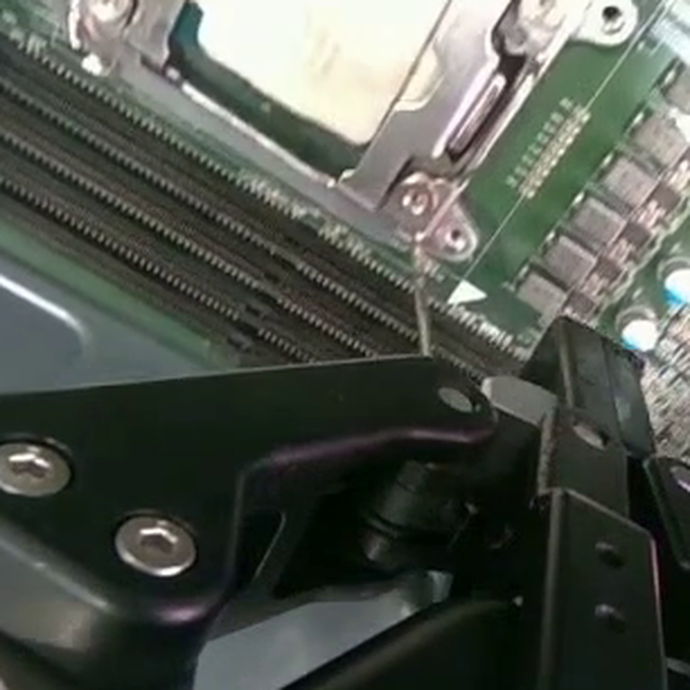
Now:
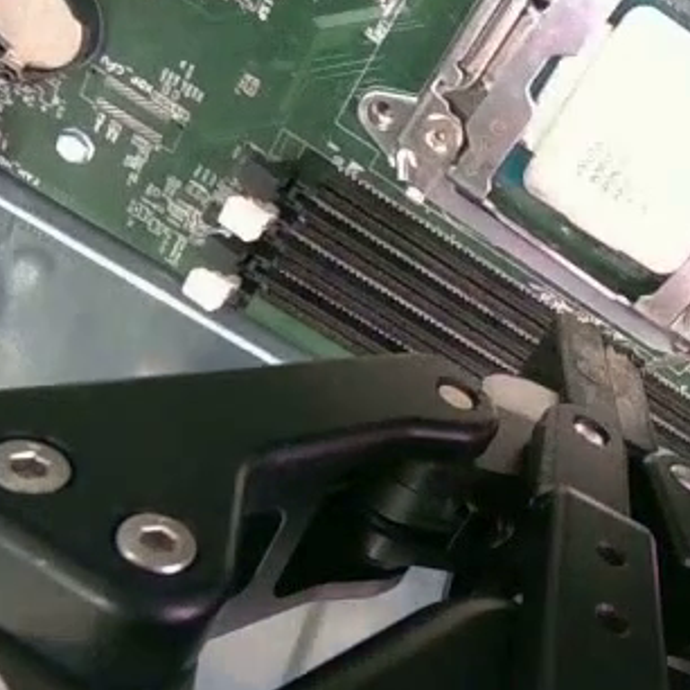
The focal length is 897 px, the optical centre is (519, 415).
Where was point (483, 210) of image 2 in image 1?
[170, 83]
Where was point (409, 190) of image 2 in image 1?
[86, 61]
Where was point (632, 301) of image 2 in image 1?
[336, 181]
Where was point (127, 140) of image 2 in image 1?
out of view
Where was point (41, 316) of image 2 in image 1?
out of view
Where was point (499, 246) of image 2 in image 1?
[196, 126]
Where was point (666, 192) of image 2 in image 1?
[347, 49]
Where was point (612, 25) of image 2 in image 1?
out of view
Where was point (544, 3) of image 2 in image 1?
out of view
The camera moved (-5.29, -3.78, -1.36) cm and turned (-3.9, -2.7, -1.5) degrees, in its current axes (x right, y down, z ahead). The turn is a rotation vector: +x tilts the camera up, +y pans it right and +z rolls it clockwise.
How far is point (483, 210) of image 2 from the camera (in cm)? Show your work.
Same point in image 1: (170, 83)
Lens distortion: small
Without the rotation = (170, 83) rotated by (3.9, 2.7, 1.5) degrees = (218, 9)
Shift in x = 218 - 483 = -265 px
Pixels from centre = 218 - 519 = -301 px
Depth = (focal length × move right - pixels from centre × move ahead) / shift = (897 × (-5.29) - (-301) × (-1.36)) / (-265) = (-4745.13 - 409.36) / (-265) = -5154.49 / (-265) = 19.5 cm
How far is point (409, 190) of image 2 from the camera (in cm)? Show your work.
Same point in image 1: (86, 61)
Lens distortion: small
Without the rotation = (86, 61) rotated by (3.9, 2.7, 1.5) degrees = (135, -14)
Shift in x = 135 - 409 = -274 px
Pixels from centre = 135 - 519 = -384 px
Depth = (focal length × move right - pixels from centre × move ahead) / shift = (897 × (-5.29) - (-384) × (-1.36)) / (-274) = (-4745.13 - 522.24) / (-274) = -5267.37 / (-274) = 19.2 cm
